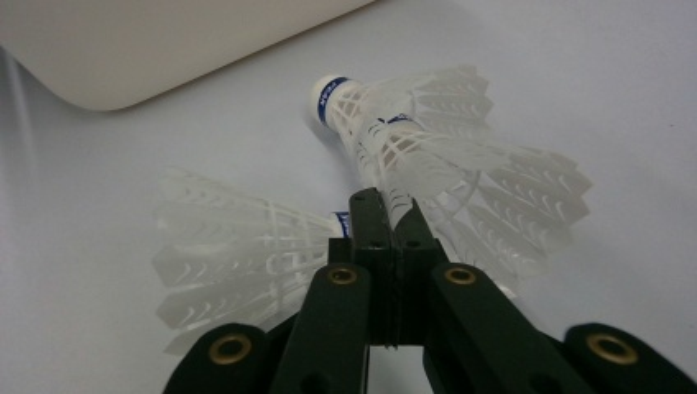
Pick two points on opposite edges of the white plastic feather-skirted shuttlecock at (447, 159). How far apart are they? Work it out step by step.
Actual span ≈ 9.9 cm
Opposite edges: (368, 84), (547, 254)
Apparent span = √((547 − 368)² + (254 − 84)²) = 247 px
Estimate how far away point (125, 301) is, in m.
0.143
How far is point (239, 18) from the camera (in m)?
0.188
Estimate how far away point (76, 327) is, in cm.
13.8
